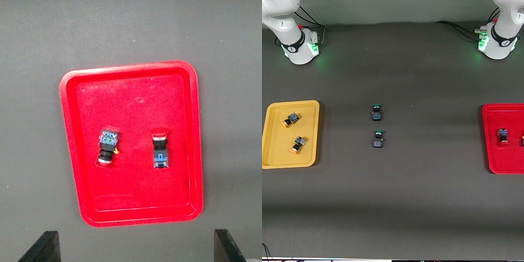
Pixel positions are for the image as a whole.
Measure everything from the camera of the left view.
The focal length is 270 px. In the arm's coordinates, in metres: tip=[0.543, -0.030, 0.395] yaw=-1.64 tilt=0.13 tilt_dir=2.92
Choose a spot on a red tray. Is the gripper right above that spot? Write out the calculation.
Red tray: pixel (132, 96)
Going straight down, the gripper lands at: (152, 139)
Error right in the picture ≈ -0.041 m
Error up in the picture ≈ 0.083 m
Picture right, in the arm's axes = (cos(yaw), sin(yaw)) = (cos(-1.64), sin(-1.64)) = (-0.069, -0.998)
Picture up, in the arm's axes = (-sin(yaw), cos(yaw)) = (0.998, -0.069)
Move = error right × picture right + error up × picture up = -0.041 × (-0.069, -0.998) + 0.083 × (0.998, -0.069) = (0.086, 0.035) m
Target = tip + move = (0.543, -0.030) + (0.086, 0.035) = (0.629, 0.005) m
Distance to move = √(0.086² + 0.035²) = 0.093 m
Lined up (within 0.02 m)? 0.093 ≥ 0.02, so no
